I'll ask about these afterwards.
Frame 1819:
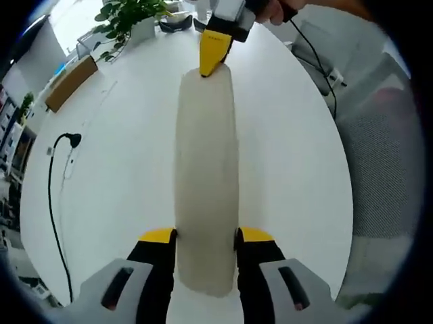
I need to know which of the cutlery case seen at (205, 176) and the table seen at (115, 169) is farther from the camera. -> table
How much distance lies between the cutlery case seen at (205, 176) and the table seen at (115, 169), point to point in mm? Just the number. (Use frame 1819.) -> 179
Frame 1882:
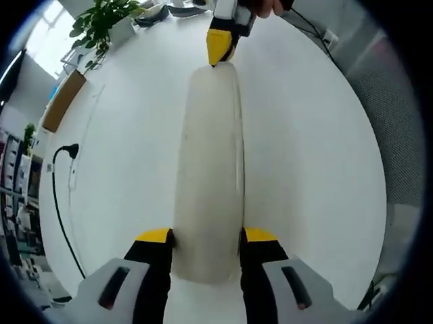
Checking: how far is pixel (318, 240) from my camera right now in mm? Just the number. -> 105
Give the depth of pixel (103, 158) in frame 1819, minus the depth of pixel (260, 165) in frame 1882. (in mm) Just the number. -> 66
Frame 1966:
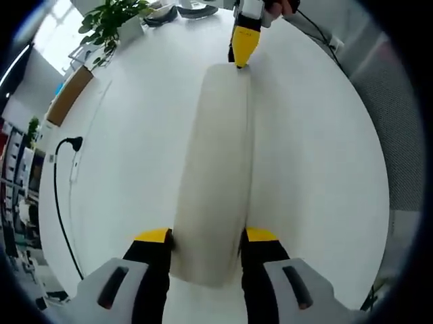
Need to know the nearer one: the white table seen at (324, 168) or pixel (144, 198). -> white table seen at (324, 168)
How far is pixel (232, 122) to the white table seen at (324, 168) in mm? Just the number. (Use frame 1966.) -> 113
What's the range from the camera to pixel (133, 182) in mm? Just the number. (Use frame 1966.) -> 163
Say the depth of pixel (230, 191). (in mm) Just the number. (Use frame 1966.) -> 102
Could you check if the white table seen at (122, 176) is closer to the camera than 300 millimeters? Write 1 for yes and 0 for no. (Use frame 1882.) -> 1
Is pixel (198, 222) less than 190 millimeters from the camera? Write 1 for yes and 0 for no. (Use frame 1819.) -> 1
